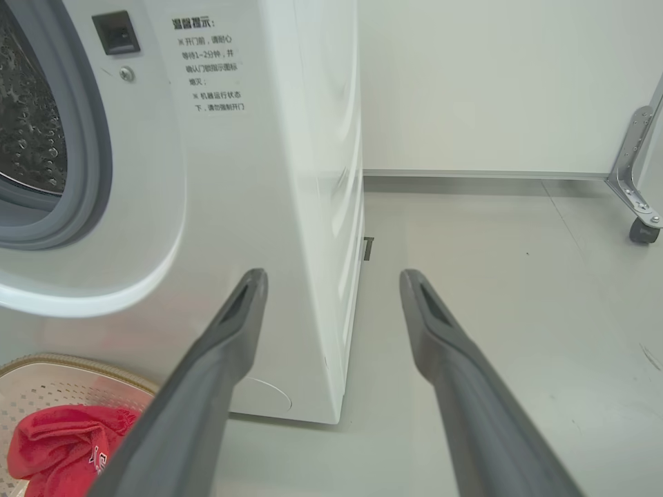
Q1. Which is closer to where the photo was taken from, the point at x=540, y=364 or the point at x=531, y=23?
A1. I'd say the point at x=540, y=364.

Q2. What is the depth value of the point at x=184, y=239?
A2. About 22.1 centimeters from the camera.

Q3. From where this photo was taken, how far away is the point at x=282, y=160?
A3. Roughly 18.3 centimeters from the viewpoint.

Q4. How far does the camera sit from the point at x=367, y=256?
A4. 65.0 centimeters from the camera.

Q5. Guess how far the point at x=171, y=25 is from the lens.
A5. Close to 14.9 centimeters.

Q6. how far away is the point at x=321, y=366 from the camera in this shot
A6. 29.8 centimeters or so.

Q7. distance the point at x=367, y=256 and the point at x=171, y=25
A7. My estimate is 53.0 centimeters.

Q8. Give the 3D distance separating the point at x=531, y=23 and the point at x=540, y=364.
A8. ~54.5 centimeters

